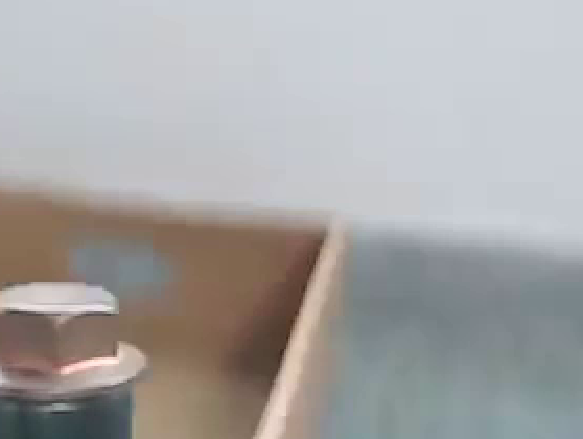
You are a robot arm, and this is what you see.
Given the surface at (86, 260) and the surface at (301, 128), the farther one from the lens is the surface at (301, 128).
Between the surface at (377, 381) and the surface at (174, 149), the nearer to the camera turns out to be the surface at (377, 381).
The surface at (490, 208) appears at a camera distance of 472 mm.
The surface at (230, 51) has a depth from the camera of 453 mm.
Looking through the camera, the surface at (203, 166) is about 482 mm away.
